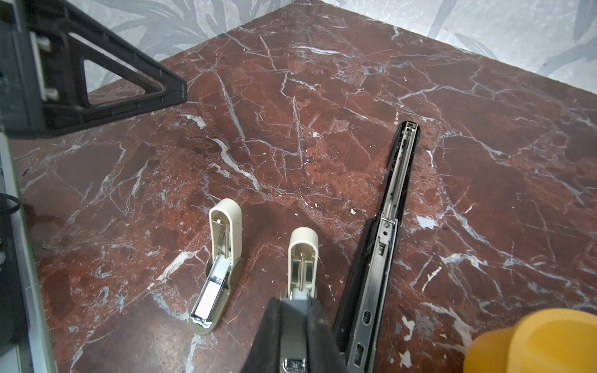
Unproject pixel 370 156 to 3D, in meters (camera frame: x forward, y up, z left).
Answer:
(0.281, 0.040, -0.107)

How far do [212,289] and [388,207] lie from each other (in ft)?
0.60

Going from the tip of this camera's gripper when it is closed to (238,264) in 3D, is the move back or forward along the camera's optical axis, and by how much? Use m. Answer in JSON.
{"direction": "forward", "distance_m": 0.104}

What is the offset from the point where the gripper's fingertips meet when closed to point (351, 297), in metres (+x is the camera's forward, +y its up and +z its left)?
(0.091, -0.041, -0.055)

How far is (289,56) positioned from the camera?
423mm

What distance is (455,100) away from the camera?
33.0 cm

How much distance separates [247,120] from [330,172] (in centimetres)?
15.5

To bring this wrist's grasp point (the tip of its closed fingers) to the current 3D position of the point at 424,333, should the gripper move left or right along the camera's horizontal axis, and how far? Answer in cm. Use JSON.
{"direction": "right", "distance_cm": 11.4}

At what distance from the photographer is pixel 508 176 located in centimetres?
25.4

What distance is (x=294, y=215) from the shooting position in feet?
0.79

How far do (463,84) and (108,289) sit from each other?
55.2 cm

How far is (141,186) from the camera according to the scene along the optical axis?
0.27m

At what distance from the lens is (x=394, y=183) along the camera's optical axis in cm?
22.6

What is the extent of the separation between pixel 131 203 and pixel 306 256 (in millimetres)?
231

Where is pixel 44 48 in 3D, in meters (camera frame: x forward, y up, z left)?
(0.103, 0.064, 0.121)

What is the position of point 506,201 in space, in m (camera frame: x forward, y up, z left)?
(0.237, -0.014, -0.244)

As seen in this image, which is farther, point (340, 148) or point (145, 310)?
point (340, 148)

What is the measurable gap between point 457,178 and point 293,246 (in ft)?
0.76

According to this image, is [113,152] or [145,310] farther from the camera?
[113,152]

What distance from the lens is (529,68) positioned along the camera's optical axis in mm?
385

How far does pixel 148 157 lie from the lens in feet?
0.98

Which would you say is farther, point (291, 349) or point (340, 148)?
point (340, 148)

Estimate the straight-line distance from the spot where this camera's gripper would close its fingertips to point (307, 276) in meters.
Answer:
0.08

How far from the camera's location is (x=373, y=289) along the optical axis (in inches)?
6.73

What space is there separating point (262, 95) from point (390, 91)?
0.21 meters

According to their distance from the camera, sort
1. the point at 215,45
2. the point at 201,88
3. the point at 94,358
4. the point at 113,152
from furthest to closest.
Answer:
the point at 215,45 > the point at 201,88 > the point at 113,152 > the point at 94,358

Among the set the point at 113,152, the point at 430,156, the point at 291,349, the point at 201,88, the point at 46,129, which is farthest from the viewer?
the point at 201,88
